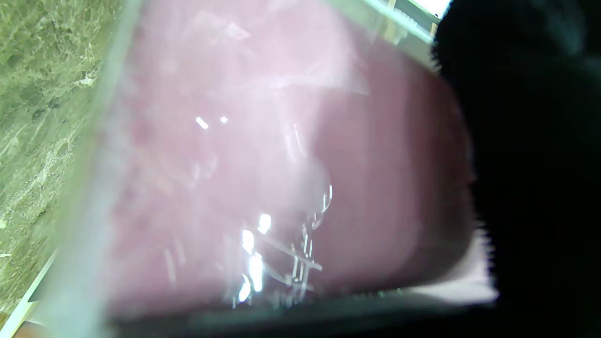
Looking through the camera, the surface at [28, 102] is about 206 millimeters away.
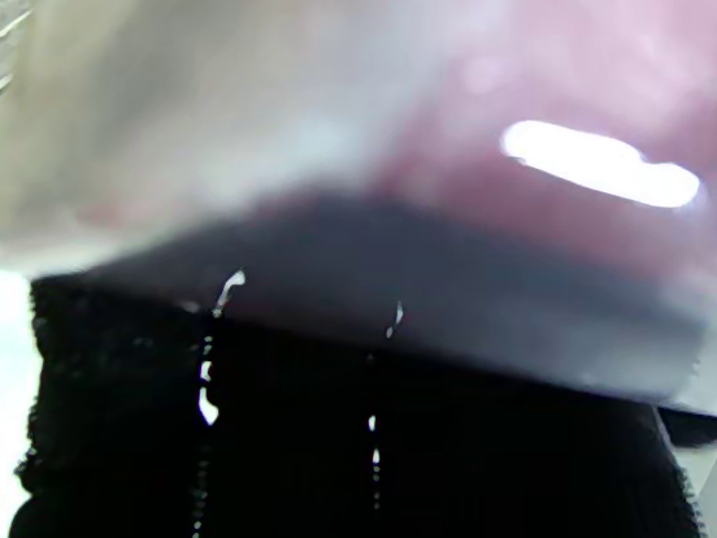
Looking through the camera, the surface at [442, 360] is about 93 millimeters away.
